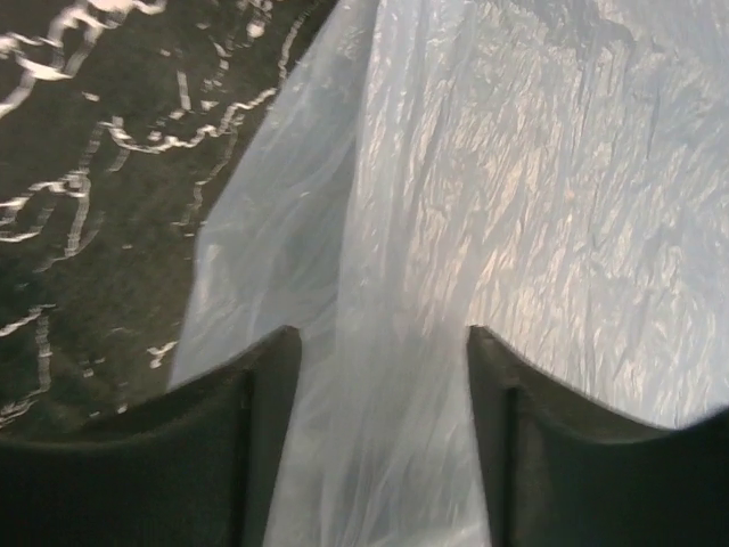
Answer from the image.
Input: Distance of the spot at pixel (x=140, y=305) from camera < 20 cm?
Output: No
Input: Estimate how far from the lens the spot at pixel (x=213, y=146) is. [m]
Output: 0.244 m
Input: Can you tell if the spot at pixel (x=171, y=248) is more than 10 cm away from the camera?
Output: Yes
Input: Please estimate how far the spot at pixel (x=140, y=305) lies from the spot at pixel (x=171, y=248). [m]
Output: 0.032 m
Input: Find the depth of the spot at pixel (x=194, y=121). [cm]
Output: 24.3 cm
